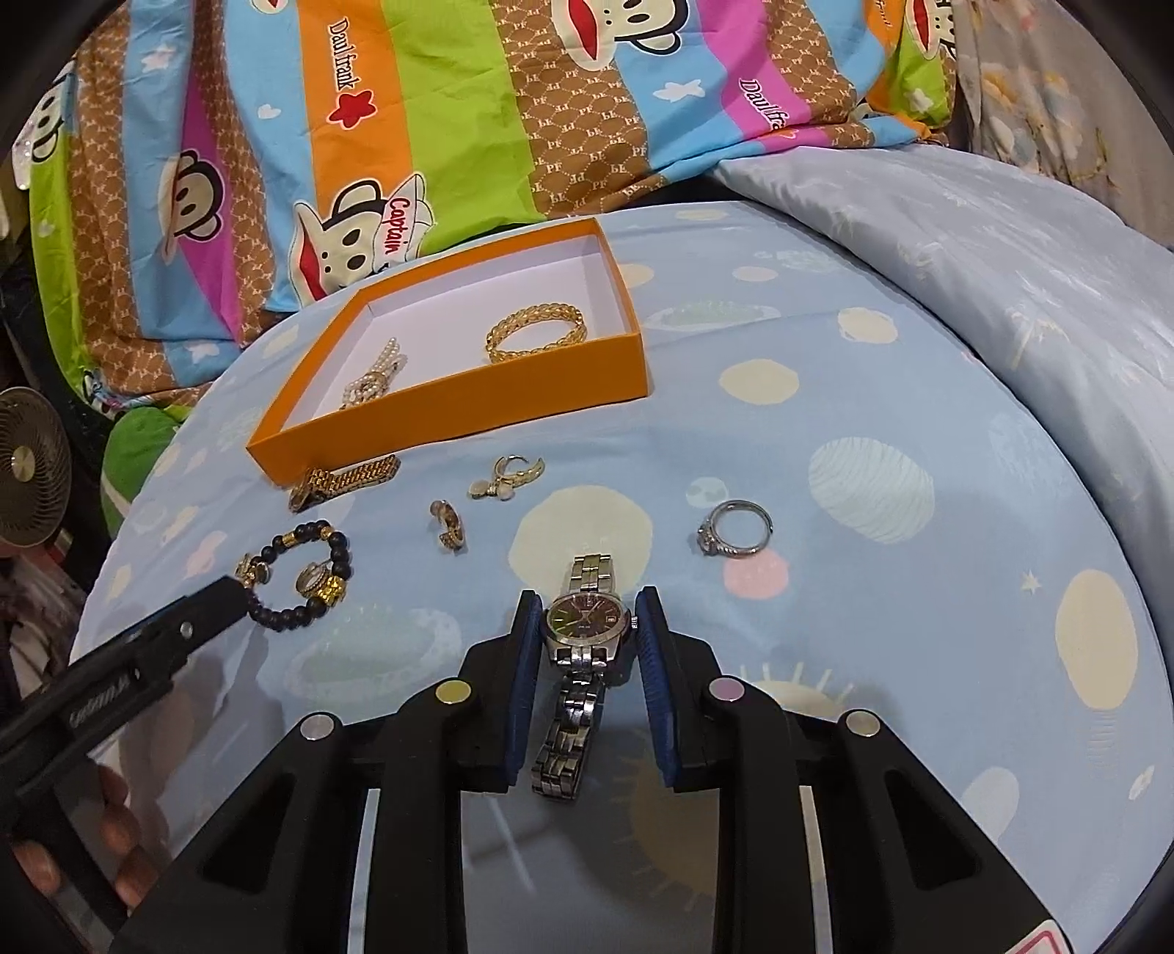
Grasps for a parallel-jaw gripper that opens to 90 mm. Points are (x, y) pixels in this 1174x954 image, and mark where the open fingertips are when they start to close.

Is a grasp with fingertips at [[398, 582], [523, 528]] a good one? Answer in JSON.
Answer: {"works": false, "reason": "slips"}

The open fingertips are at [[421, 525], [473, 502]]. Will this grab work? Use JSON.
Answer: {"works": true}

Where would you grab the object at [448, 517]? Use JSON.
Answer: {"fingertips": [[424, 579], [467, 483]]}

